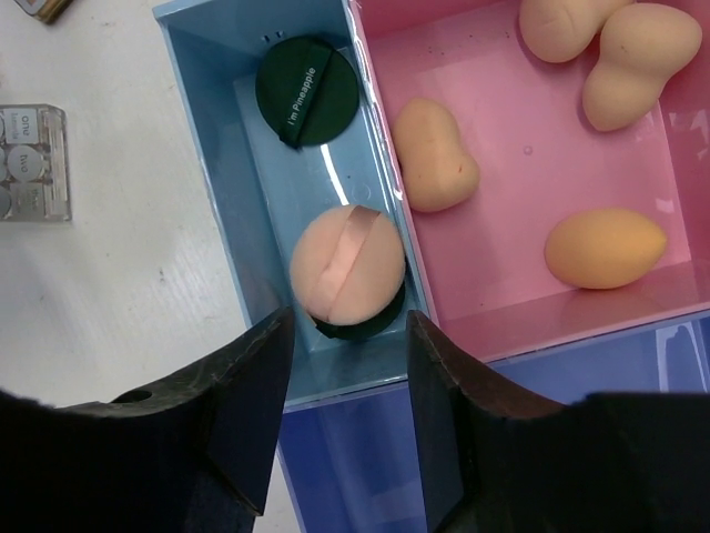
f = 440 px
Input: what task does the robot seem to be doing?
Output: sorting makeup puffs and sponges into bins
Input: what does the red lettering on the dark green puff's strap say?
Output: The lettering is white, not red, and it reads "I'm Pineapple".
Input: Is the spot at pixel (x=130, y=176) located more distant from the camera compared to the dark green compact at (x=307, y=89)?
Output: yes
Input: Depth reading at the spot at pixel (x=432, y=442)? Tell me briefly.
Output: 9.0 cm, roughly.
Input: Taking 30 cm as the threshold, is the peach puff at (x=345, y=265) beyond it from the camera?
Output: no
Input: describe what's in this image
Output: A black two-finger gripper is over open blue and pink bins on a white surface, with round powder puffs in the light-blue one and peach and orange makeup sponges in the pink one.
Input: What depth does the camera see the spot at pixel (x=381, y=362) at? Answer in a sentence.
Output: That's 19.7 cm.
